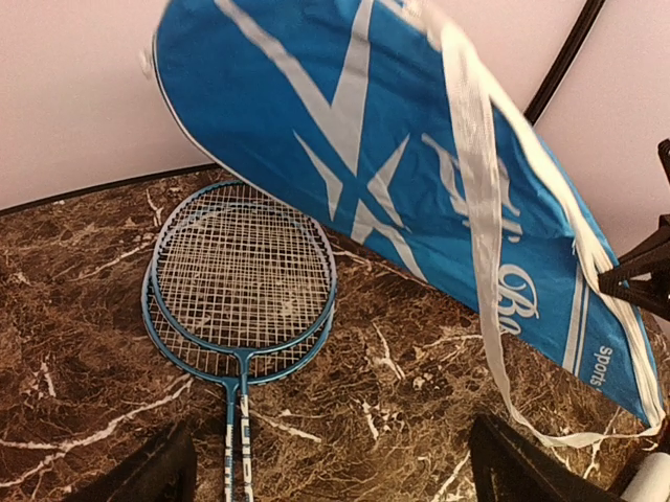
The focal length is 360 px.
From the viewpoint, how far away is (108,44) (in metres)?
0.310

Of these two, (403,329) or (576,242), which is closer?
(576,242)

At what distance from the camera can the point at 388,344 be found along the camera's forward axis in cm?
38.0

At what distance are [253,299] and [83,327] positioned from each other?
0.616 ft

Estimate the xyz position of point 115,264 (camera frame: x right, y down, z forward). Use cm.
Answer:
(-23.8, 1.3, 36.0)

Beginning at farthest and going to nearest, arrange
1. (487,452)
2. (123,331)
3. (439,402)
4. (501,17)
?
(501,17), (439,402), (123,331), (487,452)

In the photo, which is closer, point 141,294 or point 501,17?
point 141,294

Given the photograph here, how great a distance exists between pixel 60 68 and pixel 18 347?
1.024 feet

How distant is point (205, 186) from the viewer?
18.26 inches

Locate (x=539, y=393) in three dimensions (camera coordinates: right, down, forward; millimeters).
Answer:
(271, 179, 376)

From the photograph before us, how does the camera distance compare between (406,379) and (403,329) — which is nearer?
(406,379)

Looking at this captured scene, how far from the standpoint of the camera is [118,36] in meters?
0.309

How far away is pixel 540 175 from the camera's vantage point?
18.8 centimetres

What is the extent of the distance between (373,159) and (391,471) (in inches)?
10.89

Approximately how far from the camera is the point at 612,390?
254 mm

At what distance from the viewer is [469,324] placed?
422mm

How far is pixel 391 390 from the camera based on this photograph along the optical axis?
34.6 centimetres

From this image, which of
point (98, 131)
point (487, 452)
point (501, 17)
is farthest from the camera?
point (501, 17)

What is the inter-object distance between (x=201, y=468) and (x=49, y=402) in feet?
0.527

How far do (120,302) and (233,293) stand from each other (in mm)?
124

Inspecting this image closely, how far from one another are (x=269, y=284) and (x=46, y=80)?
0.367 m

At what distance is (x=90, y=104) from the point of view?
0.351 metres

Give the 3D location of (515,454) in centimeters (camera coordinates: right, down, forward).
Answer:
(4.4, 4.6, 6.6)
